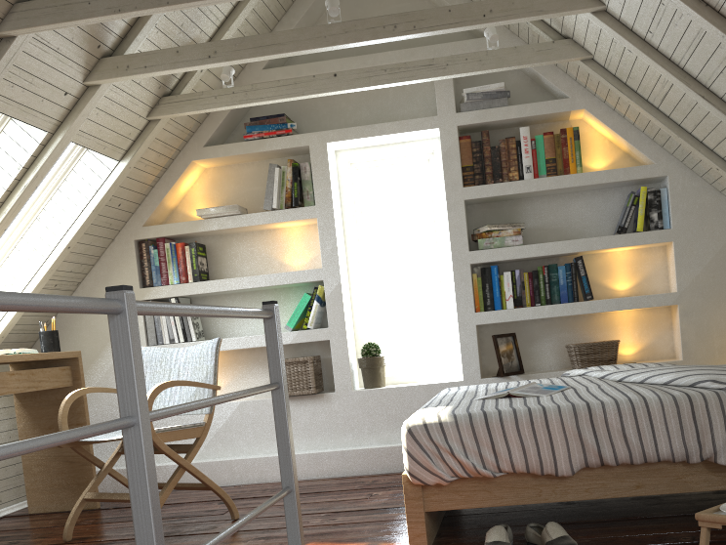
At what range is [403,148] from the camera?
190 inches

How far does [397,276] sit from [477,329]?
0.62 meters

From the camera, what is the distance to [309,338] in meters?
4.66

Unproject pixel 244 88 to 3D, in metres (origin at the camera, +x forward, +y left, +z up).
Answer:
(4.24, 0.55, 0.85)

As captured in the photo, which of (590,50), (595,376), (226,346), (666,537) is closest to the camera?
(666,537)

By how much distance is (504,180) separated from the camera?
4.57 m

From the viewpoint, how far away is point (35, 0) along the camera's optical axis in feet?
10.2

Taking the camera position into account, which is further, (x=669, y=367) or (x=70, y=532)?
(x=70, y=532)

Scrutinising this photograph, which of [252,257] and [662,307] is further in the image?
[252,257]

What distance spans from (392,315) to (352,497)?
4.48 ft

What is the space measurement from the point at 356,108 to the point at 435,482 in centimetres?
274

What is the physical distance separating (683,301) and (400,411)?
1.57 m

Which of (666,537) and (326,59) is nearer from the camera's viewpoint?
(666,537)

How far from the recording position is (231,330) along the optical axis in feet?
16.3

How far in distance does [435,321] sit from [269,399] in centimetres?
104

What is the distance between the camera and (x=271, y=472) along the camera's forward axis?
4579mm

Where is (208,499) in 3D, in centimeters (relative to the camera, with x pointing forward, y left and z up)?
(422, 78, -113)

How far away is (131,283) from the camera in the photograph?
486 centimetres

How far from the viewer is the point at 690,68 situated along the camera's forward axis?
3289 millimetres

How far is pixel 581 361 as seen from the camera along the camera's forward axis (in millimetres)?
4388

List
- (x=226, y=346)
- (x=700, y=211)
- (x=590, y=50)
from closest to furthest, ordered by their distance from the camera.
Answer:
(x=590, y=50) → (x=700, y=211) → (x=226, y=346)

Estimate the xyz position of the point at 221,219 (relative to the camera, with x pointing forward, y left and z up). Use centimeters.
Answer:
(479, 76, 28)

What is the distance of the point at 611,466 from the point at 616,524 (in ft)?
1.09
